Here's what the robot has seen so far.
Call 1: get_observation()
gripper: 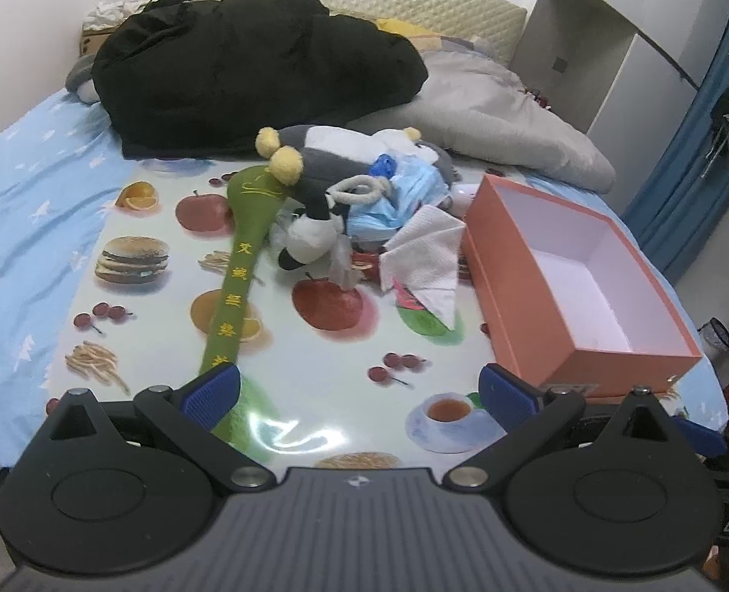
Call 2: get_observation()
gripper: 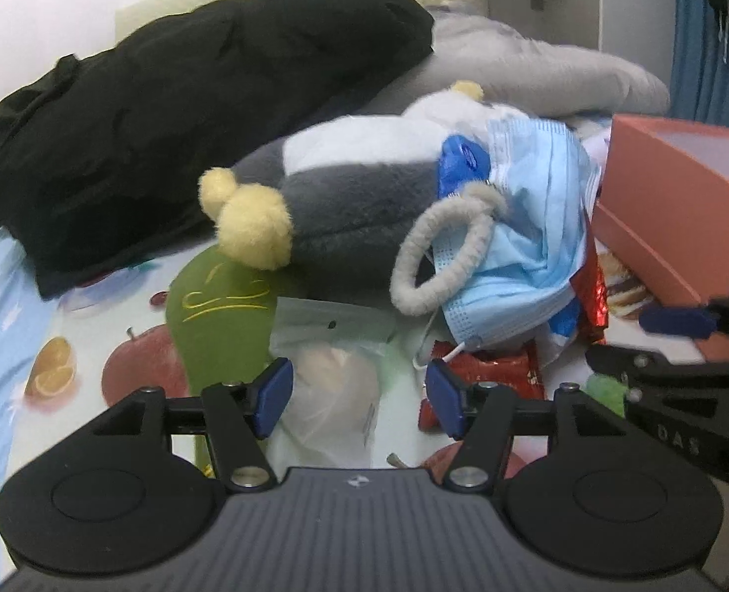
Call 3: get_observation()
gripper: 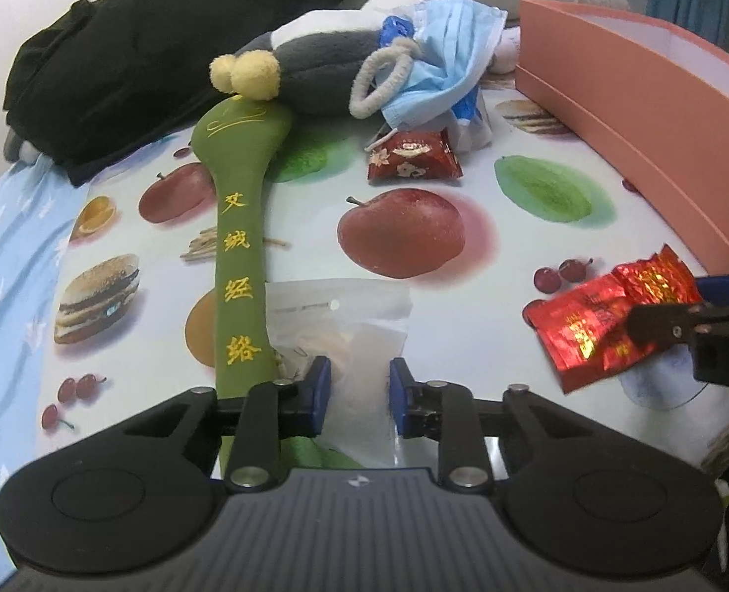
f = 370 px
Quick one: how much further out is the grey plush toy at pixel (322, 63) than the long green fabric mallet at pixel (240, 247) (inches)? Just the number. 2.3
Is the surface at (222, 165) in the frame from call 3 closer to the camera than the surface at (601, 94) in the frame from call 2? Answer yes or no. yes
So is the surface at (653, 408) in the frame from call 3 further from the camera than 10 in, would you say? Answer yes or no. no
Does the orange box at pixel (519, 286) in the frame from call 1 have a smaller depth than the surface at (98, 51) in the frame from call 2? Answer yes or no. yes
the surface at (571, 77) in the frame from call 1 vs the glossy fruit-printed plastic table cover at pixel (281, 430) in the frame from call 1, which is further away surface at (571, 77) in the frame from call 1
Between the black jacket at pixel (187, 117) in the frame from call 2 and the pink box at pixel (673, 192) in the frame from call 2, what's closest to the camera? pink box
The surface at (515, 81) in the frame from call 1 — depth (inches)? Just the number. 53.5
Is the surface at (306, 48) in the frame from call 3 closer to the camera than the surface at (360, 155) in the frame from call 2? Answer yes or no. no
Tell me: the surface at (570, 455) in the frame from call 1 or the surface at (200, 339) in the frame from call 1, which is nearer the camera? surface at (570, 455) in the frame from call 1
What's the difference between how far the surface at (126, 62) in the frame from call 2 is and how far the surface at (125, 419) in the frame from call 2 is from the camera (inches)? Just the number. 9.4
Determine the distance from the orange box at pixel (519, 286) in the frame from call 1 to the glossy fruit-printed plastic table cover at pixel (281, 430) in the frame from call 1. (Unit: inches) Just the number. 12.2
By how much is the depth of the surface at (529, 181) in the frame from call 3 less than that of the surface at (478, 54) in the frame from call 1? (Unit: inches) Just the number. 40.7
